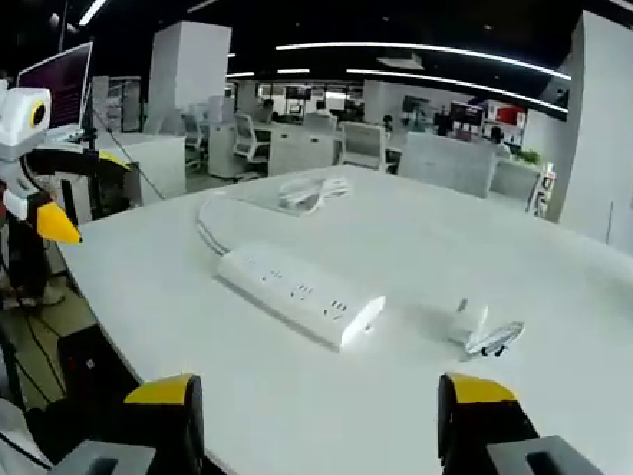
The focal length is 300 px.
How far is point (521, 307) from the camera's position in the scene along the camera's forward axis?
1.209ft

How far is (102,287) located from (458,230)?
27.35 inches

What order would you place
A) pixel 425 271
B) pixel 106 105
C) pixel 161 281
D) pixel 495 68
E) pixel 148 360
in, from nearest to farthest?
pixel 148 360 → pixel 161 281 → pixel 425 271 → pixel 495 68 → pixel 106 105

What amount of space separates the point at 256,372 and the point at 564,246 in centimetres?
87.7

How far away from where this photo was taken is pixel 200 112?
3657 mm

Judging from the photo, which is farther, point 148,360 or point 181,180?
point 181,180

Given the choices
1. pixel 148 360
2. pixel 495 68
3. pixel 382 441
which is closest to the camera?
pixel 382 441

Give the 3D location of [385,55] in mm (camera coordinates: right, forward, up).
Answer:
(1135, 4379, 3083)

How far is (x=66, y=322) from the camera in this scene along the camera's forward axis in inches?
46.98

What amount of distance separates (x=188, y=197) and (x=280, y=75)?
16.832 ft

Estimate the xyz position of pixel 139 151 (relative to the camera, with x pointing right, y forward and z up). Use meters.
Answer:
(-1.186, 1.755, 0.597)

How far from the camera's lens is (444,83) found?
4372 millimetres

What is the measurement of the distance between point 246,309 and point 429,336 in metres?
0.208

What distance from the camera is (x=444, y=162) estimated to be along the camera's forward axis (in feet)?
4.191

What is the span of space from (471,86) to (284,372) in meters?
5.439

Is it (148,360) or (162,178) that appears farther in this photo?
(162,178)

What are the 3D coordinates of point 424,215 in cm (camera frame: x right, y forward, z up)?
(26.4, 71.8, 5.5)

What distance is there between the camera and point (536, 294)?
0.404m

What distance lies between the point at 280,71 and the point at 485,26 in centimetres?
355.9

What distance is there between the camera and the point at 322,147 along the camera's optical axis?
8.810ft

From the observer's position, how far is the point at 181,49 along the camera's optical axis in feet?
11.735

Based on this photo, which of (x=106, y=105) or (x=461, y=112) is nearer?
(x=461, y=112)

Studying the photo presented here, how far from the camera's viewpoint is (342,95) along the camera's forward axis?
4803 millimetres
